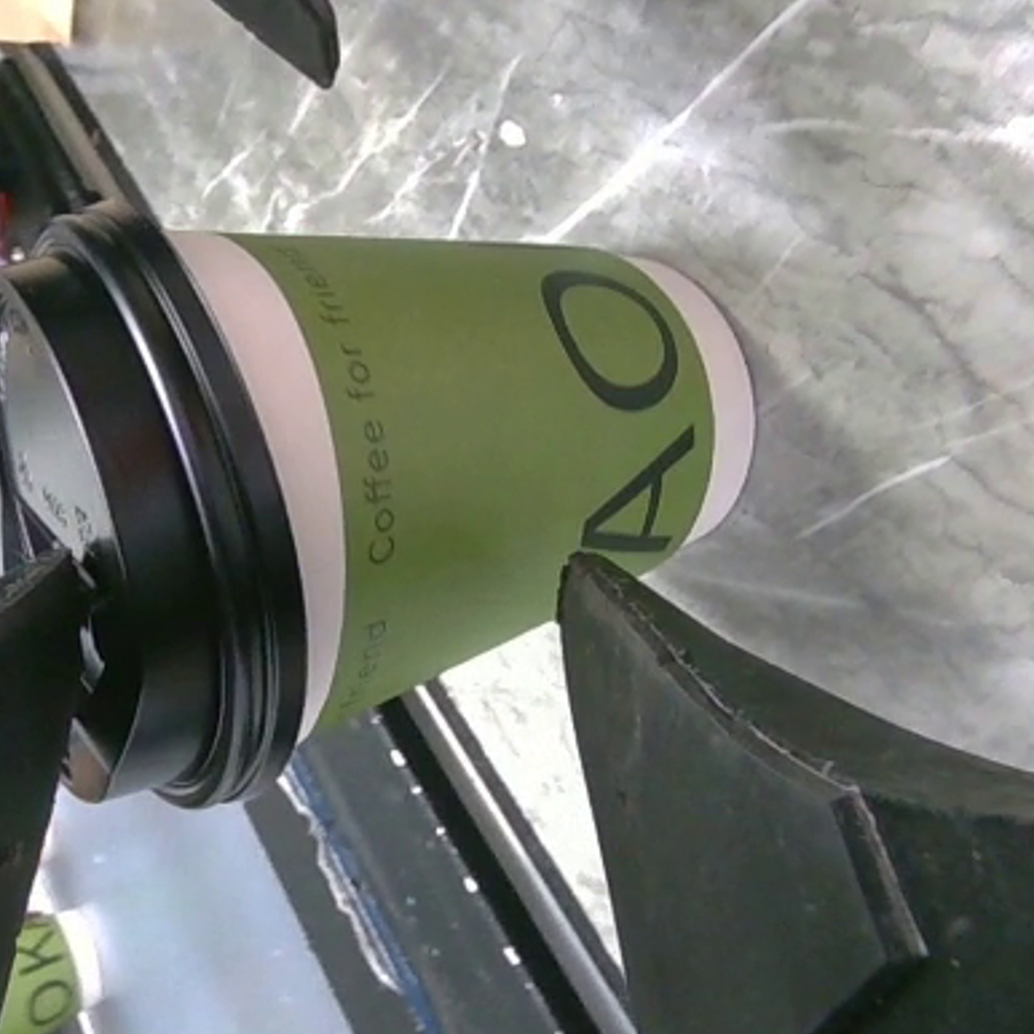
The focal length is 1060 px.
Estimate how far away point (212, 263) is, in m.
0.143
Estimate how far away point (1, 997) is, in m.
0.115
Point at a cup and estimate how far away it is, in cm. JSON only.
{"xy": [325, 462], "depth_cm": 13.3}
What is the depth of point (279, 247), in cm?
15.3
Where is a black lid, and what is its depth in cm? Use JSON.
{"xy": [121, 437], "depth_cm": 12.6}
